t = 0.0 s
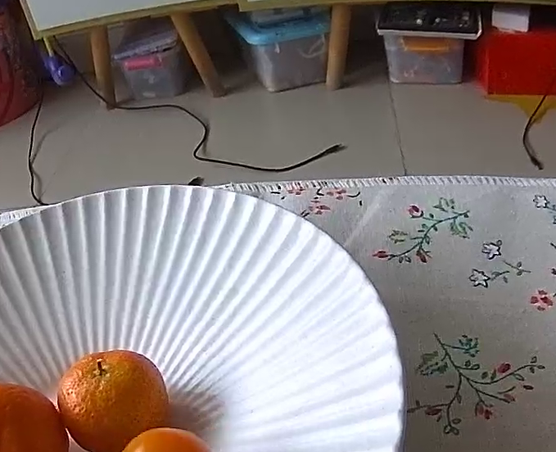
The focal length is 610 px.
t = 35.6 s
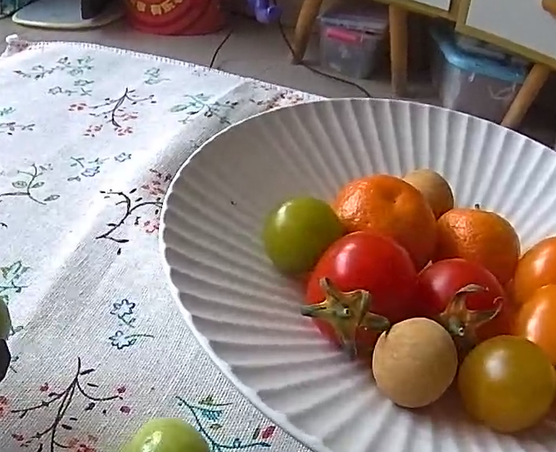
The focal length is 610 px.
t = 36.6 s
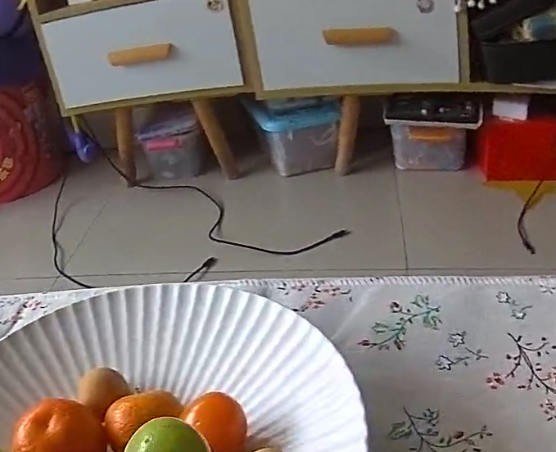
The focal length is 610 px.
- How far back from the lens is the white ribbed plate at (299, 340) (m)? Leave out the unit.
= 0.268
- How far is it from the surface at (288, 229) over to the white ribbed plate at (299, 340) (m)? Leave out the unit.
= 0.788
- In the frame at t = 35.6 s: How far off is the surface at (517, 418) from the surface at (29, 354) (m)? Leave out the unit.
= 0.162
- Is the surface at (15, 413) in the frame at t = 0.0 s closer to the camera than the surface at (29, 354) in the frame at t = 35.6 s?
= Yes
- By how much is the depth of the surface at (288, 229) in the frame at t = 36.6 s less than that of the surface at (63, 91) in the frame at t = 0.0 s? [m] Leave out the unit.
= 0.200
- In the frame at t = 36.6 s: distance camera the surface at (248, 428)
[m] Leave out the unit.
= 0.238
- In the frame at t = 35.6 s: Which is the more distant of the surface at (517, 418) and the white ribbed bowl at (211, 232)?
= white ribbed bowl at (211, 232)
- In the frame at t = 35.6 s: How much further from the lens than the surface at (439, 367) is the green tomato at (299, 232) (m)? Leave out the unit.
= 0.039
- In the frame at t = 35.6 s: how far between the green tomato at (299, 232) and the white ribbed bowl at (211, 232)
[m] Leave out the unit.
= 0.030
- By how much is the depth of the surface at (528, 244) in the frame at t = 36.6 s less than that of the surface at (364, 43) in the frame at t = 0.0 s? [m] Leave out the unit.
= 0.185
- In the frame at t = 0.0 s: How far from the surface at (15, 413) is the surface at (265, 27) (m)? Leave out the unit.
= 1.002
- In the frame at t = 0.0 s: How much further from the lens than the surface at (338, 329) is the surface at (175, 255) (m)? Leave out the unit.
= 0.050
